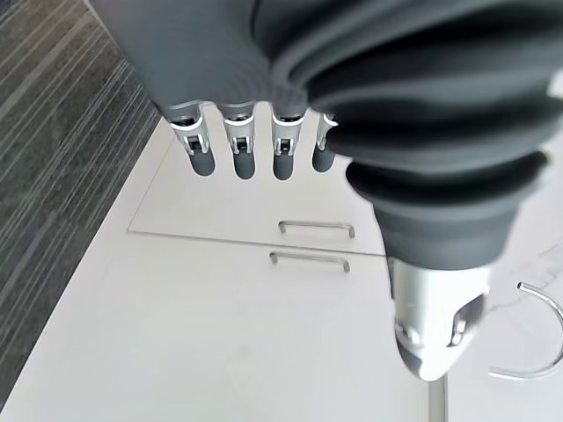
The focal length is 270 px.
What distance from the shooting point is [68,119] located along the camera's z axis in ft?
1.855

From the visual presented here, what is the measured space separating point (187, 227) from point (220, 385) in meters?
0.309

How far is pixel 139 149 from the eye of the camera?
0.732m

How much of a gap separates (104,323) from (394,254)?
0.608m

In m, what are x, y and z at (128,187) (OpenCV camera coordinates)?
(-0.392, -0.102, 0.696)

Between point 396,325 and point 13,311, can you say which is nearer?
point 396,325

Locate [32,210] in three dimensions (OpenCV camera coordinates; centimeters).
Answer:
(-47.1, -3.3, 51.7)

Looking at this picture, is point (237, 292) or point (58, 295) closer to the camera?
point (237, 292)

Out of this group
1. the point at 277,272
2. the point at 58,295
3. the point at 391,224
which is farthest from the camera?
the point at 58,295

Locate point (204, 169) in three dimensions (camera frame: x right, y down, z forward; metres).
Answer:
(-0.049, -0.036, 0.169)

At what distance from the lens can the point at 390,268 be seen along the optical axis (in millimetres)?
74

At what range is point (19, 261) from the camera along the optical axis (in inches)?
19.72

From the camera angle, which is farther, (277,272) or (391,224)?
(277,272)

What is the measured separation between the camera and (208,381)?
421 mm

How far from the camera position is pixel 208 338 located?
0.451 m

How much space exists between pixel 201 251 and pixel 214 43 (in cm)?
50.5

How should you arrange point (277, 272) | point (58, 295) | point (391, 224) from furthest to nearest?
point (58, 295), point (277, 272), point (391, 224)

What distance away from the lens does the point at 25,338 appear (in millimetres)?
519

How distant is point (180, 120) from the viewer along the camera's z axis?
0.405 ft

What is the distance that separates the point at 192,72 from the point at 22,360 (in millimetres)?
711

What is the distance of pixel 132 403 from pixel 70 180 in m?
0.455

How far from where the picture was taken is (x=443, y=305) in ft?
0.222

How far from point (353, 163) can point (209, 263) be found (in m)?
0.485
